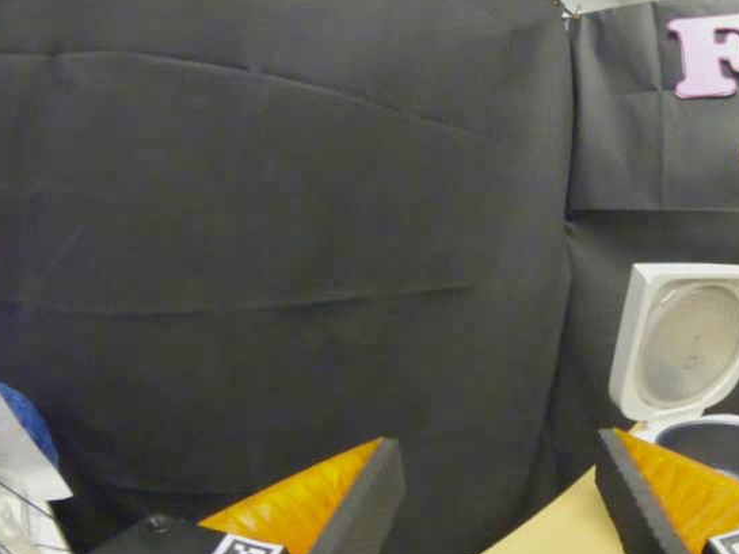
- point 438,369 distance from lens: 0.96 metres.
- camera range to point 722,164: 0.83 metres.
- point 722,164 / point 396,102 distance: 0.88 metres.
